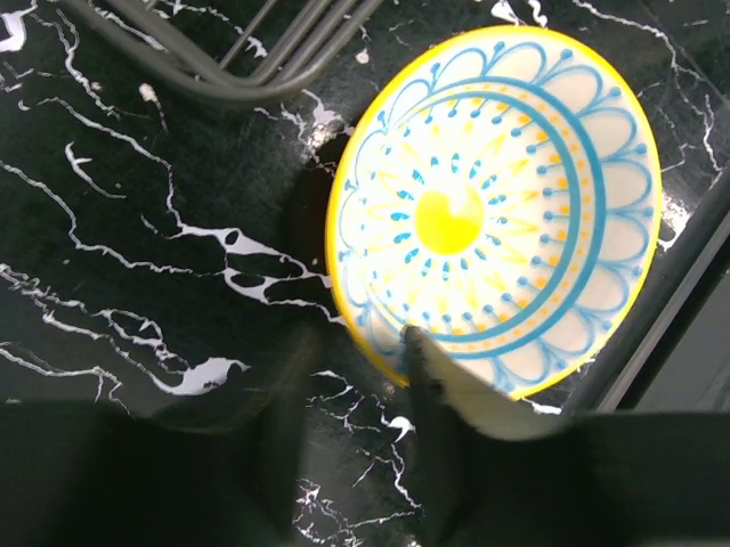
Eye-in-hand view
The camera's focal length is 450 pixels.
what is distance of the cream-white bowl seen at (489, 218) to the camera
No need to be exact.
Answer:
~7 inches.
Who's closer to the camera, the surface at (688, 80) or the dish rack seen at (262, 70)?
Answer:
The dish rack seen at (262, 70).
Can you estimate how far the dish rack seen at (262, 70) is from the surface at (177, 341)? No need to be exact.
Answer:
~5 inches.
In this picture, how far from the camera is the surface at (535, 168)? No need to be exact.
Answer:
~7 inches.
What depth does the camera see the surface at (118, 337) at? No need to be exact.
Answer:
~7 inches.
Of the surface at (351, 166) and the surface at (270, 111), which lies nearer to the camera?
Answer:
The surface at (351, 166).
